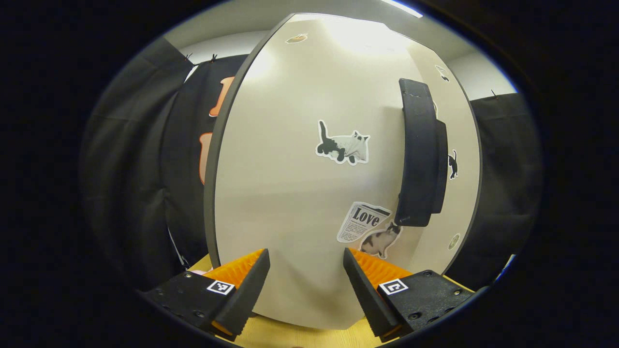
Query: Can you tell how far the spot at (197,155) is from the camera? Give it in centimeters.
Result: Approximately 61.3cm.
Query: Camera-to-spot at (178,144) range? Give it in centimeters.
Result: Approximately 57.0cm.
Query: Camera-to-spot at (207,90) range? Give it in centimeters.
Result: Approximately 60.7cm.
